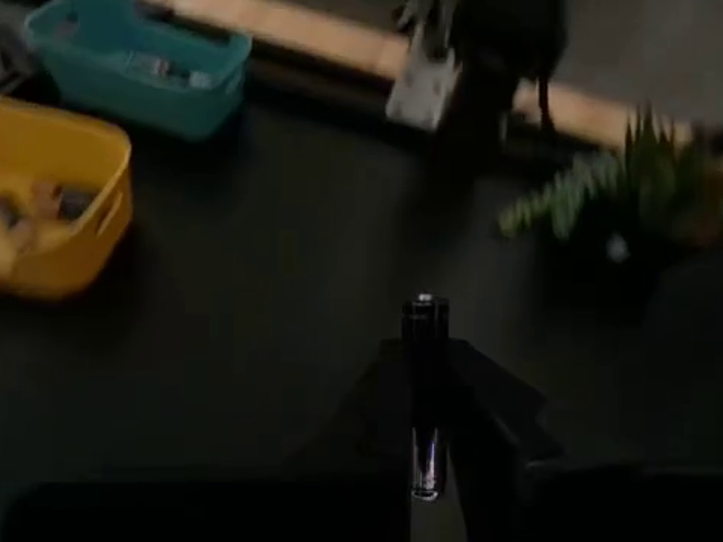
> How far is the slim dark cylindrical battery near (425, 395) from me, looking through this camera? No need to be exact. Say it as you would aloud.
Nine centimetres
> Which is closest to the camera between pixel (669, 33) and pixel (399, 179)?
Pixel (399, 179)
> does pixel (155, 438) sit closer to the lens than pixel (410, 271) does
Yes
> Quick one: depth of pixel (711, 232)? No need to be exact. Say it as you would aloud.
Thirty-five centimetres
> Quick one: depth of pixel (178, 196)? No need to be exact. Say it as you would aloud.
Thirty-seven centimetres
